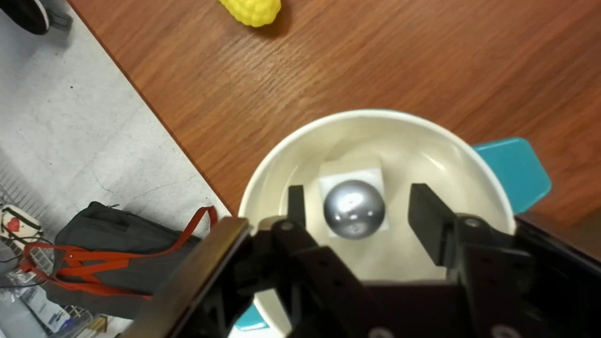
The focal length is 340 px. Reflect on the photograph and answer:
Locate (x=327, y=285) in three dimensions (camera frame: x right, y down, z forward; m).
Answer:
(0.007, 0.029, 0.086)

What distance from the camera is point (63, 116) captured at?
1.07m

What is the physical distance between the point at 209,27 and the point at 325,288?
0.642ft

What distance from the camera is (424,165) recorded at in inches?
7.04

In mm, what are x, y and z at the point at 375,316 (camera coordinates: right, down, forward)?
(16, 32, 74)

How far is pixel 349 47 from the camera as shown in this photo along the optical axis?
0.685 ft

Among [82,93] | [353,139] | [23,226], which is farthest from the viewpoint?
[82,93]

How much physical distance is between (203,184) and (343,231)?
90.0cm

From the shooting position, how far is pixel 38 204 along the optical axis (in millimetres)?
1121

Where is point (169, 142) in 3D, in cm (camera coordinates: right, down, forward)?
(-38.9, -8.3, 101.8)

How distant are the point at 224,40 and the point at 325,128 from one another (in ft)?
0.35

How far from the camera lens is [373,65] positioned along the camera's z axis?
0.21 meters

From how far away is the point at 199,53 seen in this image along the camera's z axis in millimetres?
227

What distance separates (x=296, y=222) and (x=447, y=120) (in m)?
0.13

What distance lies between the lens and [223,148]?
228mm

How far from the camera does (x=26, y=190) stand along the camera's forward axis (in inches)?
44.29

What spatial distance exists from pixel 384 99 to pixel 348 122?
0.200 ft

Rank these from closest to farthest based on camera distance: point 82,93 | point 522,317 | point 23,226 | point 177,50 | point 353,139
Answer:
point 522,317 → point 353,139 → point 177,50 → point 23,226 → point 82,93

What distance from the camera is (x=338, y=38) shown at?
0.21 m

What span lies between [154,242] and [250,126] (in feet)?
2.51

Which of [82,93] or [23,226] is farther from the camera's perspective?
[82,93]

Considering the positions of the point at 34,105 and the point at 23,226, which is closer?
the point at 23,226

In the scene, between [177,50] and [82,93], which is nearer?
[177,50]
